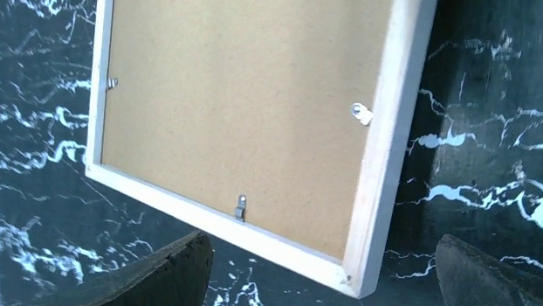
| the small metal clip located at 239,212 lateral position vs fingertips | Left by 63 millimetres |
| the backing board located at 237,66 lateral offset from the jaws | Left by 69 millimetres |
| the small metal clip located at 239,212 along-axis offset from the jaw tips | 83 millimetres |
